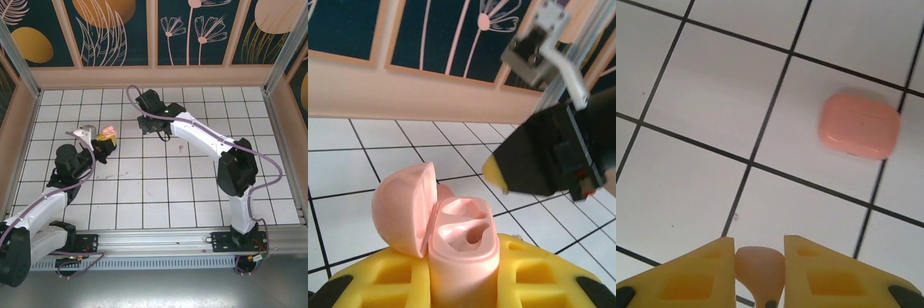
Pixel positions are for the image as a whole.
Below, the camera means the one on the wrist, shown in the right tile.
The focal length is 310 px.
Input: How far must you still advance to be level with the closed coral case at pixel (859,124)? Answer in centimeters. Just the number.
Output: 14.5
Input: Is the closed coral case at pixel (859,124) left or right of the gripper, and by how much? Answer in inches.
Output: 3.0 right
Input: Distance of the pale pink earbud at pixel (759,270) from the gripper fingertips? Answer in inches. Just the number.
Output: 0.2
